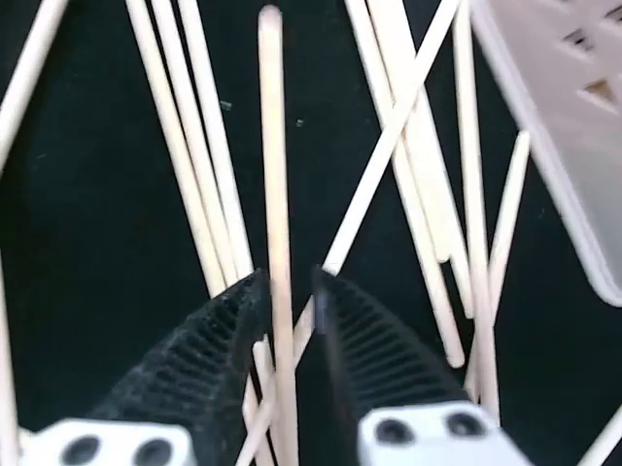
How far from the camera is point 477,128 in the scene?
0.160 metres

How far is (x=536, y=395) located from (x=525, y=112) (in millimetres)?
105

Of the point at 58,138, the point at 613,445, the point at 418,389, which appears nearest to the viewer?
the point at 418,389

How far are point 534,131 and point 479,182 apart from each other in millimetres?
26

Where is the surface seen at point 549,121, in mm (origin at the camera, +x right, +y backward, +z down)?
(82, -148, -35)

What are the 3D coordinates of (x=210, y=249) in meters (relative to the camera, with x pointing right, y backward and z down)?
(-0.031, -0.145, 0.007)

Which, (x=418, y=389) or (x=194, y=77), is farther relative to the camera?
(x=194, y=77)

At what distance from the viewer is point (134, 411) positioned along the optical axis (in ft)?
0.264

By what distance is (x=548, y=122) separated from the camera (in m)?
0.149

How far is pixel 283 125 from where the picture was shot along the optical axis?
0.491 ft

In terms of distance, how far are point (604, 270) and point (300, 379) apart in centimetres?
12.0

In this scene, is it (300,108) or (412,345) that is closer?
(412,345)

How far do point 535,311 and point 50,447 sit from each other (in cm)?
15.9

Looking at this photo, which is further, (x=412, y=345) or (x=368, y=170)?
(x=368, y=170)

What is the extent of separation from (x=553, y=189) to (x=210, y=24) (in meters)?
0.134

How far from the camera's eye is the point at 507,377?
164 millimetres

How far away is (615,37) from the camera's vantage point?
0.105 meters

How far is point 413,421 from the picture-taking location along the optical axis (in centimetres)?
7.7

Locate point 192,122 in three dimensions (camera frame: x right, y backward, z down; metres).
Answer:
(-0.036, -0.143, -0.034)

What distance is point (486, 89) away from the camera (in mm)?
160

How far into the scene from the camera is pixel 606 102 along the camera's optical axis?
119 millimetres

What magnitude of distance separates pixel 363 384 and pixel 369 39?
0.115m

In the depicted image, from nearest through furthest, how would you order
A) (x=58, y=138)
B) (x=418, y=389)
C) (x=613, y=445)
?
1. (x=418, y=389)
2. (x=58, y=138)
3. (x=613, y=445)
